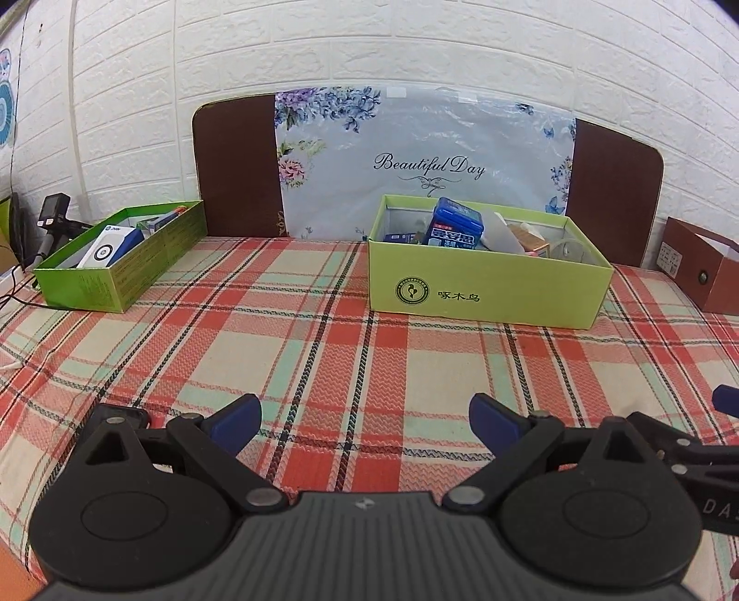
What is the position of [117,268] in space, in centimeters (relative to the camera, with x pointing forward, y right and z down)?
(35.5, -31.7, -5.7)

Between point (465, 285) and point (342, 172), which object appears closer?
point (465, 285)

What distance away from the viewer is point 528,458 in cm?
7.0

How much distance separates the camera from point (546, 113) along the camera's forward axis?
40.8cm

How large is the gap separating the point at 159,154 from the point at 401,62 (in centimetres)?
47.2

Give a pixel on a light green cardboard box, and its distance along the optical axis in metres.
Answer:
[485,291], 0.345 metres

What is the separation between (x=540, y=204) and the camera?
1.597 feet

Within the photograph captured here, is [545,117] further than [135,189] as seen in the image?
No

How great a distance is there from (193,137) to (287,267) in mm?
318

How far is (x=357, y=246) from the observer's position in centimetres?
52.8

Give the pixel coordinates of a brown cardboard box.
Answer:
(693, 273)

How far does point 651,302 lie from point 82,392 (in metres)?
0.759

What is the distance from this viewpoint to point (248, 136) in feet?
1.595

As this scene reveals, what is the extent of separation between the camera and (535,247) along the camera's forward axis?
0.331 metres

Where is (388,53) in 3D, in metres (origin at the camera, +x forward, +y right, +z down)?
(0.411, 0.037, -0.392)

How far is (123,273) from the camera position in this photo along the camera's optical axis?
1.211 feet

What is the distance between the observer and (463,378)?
0.983ft

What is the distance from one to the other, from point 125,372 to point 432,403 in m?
0.306

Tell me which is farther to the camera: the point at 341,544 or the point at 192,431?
the point at 192,431

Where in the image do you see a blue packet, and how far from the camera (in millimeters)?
(455, 227), 331 millimeters
